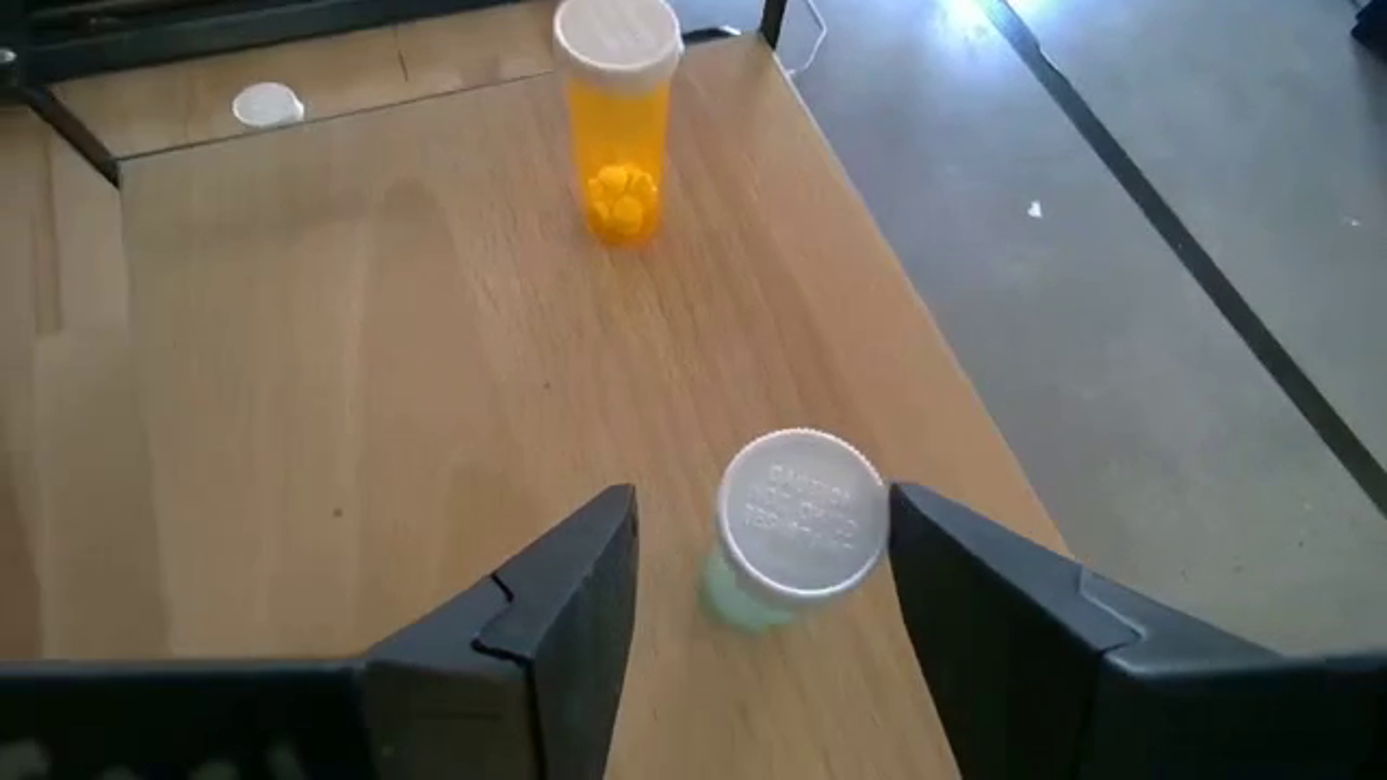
The pale green bottle: how wide? It measures about 2.5 cm.
I want to know how far the pale green bottle is from the camera. Roughly 10.3 cm.
